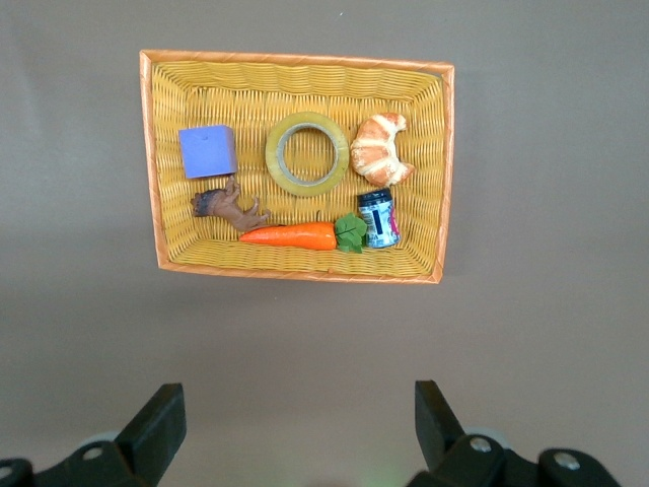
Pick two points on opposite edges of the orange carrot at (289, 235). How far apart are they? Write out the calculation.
Physical size ≈ 13.9 cm
Edge pixels: (240, 235), (335, 235)
Size in pixels = 335 - 240 = 95 px
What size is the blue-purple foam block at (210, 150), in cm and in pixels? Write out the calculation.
Physical size ≈ 6.7 cm
Edge pixels: (182, 154), (233, 148)
Size in pixels = √((233 - 182)² + (154 - 148)²) = 51 px
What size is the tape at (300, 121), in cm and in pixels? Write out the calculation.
Physical size ≈ 11.3 cm
Edge pixels: (307, 112), (307, 196)
Size in pixels = 196 - 112 = 84 px
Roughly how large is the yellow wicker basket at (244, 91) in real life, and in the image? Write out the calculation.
Physical size ≈ 39.7 cm
Edge pixels: (148, 162), (451, 173)
Size in pixels = √((451 - 148)² + (173 - 162)²) = 303 px
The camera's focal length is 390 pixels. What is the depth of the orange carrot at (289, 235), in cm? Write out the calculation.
Distance from the camera = focal length × physical size / size in pixels = 390 × 13.9 / 95 = 57.1 cm
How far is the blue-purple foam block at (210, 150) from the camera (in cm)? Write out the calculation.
Distance from the camera = focal length × physical size / size in pixels = 390 × 6.7 / 51 = 51.2 cm
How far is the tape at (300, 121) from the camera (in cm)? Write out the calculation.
Distance from the camera = focal length × physical size / size in pixels = 390 × 11.3 / 84 = 52.5 cm
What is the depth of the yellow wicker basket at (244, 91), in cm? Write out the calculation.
Distance from the camera = focal length × physical size / size in pixels = 390 × 39.7 / 303 = 51.1 cm
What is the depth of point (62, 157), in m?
0.574
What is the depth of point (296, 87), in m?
0.535
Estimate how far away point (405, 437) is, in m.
0.660
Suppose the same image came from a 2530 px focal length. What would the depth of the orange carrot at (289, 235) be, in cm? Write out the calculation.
Distance from the camera = focal length × physical size / size in pixels = 2530 × 13.9 / 95 = 370.2 cm
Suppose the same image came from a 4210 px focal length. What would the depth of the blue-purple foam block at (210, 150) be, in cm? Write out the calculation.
Distance from the camera = focal length × physical size / size in pixels = 4210 × 6.7 / 51 = 553.1 cm
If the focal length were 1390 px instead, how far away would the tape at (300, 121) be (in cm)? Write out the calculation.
Distance from the camera = focal length × physical size / size in pixels = 1390 × 11.3 / 84 = 187.0 cm
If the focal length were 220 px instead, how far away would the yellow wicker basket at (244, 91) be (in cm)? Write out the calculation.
Distance from the camera = focal length × physical size / size in pixels = 220 × 39.7 / 303 = 28.8 cm
